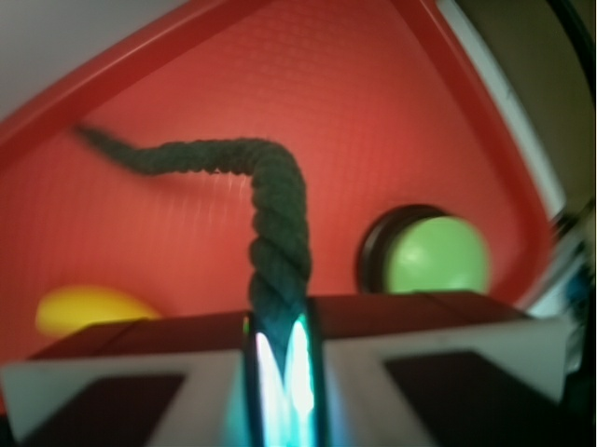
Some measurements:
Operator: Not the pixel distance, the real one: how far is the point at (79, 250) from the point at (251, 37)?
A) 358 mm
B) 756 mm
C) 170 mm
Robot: C)
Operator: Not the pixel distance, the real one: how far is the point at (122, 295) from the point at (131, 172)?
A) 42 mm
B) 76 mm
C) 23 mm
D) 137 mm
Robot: B)
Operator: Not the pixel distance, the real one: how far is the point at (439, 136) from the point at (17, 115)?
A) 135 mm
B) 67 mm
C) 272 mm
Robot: C)
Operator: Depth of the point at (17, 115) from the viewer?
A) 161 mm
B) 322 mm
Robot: A)
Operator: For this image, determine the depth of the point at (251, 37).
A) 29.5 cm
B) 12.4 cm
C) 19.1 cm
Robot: C)
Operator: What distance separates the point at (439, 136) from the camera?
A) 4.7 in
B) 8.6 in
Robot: B)
